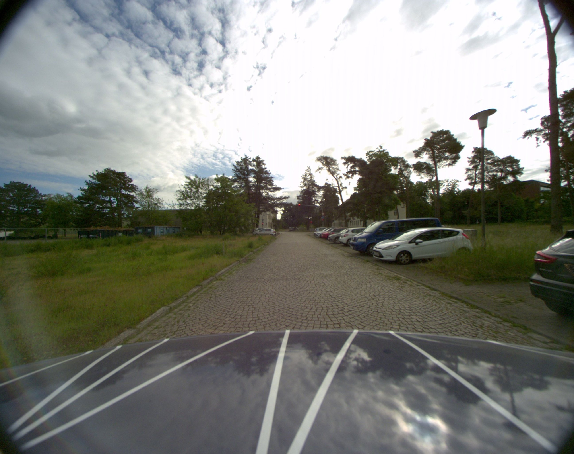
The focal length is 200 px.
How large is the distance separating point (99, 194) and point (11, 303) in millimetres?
64678

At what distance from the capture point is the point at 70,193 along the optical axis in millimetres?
56458

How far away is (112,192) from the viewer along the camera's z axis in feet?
173

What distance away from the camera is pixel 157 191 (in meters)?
58.6

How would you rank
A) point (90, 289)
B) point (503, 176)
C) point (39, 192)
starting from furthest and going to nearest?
point (39, 192)
point (503, 176)
point (90, 289)

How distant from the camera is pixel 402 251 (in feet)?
26.9

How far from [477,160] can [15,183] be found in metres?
128

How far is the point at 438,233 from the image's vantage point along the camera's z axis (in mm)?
9559

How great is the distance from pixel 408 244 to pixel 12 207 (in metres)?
94.8

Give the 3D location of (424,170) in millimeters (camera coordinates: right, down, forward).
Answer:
(35217, -15137, 52094)

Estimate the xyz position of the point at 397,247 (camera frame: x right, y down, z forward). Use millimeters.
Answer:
(4516, 742, 8353)

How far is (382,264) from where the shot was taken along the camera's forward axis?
8792mm

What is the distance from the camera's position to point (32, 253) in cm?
1267

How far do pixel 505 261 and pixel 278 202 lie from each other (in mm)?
48974

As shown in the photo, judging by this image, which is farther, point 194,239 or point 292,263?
point 194,239

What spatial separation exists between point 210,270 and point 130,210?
64.2 metres

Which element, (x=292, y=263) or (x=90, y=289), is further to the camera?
(x=292, y=263)

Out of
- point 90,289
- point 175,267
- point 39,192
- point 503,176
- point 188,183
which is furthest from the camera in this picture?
point 39,192

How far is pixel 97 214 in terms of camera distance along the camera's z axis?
48103mm

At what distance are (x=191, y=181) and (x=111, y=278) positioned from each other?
95.1 feet

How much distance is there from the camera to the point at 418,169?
56418mm

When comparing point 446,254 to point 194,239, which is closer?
point 446,254

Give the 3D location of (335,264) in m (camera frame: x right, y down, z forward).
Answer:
(2.06, 1.53, 8.76)
